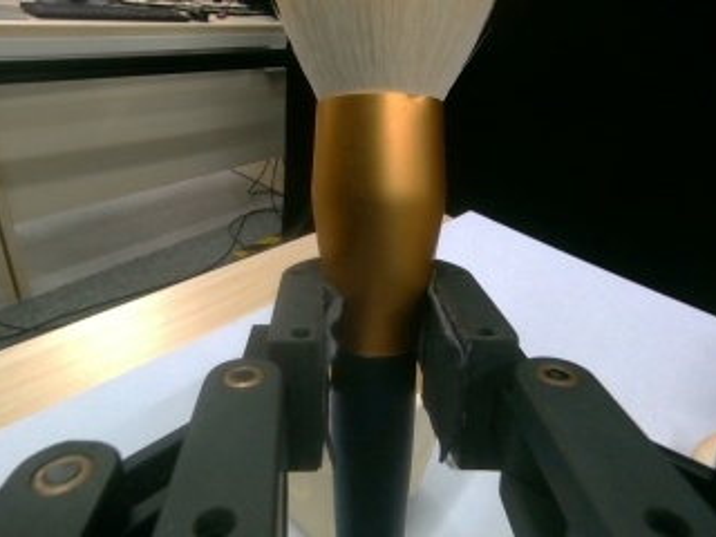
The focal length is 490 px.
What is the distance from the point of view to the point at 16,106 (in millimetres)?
1104

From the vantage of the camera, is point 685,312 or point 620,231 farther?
point 620,231

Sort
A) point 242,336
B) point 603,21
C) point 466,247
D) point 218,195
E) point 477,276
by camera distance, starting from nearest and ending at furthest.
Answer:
point 242,336 → point 477,276 → point 466,247 → point 603,21 → point 218,195

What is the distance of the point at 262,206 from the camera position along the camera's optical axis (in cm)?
205.5

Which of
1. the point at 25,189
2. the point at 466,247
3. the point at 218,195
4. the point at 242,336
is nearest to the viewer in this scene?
the point at 242,336

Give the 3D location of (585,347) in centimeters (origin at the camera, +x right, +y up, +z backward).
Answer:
(20.6, -7.3, -45.5)

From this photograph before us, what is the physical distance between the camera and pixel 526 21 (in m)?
0.866

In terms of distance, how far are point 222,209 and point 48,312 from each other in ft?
2.570

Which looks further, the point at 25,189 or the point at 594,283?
the point at 25,189

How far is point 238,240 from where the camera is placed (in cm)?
180.5

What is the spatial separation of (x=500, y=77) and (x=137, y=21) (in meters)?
0.934

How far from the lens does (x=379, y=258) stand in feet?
0.254

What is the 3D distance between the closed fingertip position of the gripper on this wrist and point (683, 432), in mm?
382

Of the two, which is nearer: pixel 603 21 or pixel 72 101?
pixel 603 21

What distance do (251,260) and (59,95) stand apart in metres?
0.999

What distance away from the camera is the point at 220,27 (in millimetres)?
1322

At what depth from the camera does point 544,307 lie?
1.648 feet

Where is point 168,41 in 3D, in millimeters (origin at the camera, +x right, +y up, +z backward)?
(-407, 489, -1016)

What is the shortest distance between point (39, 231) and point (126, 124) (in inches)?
17.34

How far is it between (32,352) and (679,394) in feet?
1.740

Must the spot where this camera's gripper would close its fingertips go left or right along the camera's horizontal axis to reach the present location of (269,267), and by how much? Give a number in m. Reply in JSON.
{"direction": "left", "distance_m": 0.098}

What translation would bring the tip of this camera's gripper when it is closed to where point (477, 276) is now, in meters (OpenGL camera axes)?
(0.126, -0.001, -0.419)

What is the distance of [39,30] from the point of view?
3.306 feet

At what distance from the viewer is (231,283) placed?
1.599ft

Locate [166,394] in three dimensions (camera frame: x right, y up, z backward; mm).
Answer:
(-133, -88, -329)

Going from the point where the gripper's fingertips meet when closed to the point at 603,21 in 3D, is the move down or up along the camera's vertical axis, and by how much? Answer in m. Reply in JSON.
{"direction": "up", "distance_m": 0.392}

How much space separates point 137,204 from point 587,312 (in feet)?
5.231
